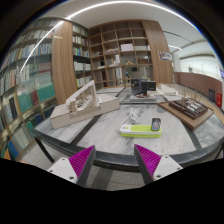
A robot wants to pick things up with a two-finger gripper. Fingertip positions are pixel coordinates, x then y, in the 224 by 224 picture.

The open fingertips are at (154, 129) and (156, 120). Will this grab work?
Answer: No

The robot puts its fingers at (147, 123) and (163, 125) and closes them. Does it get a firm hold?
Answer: Yes

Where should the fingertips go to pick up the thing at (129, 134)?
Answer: [[147, 124], [163, 124]]

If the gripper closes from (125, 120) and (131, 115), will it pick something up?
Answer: No

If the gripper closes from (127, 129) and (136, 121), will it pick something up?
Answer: No

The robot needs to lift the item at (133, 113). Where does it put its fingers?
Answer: [[131, 123], [139, 117]]

